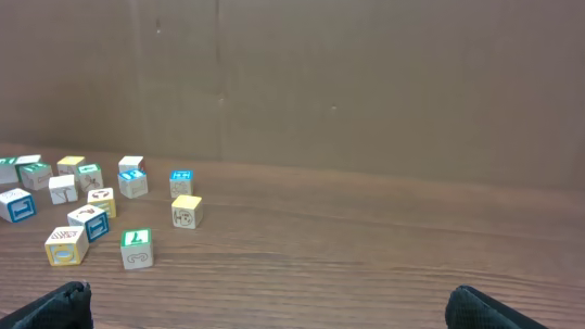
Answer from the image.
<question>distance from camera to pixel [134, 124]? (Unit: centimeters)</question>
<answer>Its depth is about 63.4 cm.</answer>
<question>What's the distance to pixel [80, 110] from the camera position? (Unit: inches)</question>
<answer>Pixel [80, 110] sits about 24.9 in away.</answer>
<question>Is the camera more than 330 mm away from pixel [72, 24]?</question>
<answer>yes</answer>
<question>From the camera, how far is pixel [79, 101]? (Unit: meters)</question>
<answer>Looks like 0.625 m.</answer>
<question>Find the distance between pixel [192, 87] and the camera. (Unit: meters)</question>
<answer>Looks like 0.597 m.</answer>
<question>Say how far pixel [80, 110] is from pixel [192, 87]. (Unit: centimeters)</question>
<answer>~22.4 cm</answer>
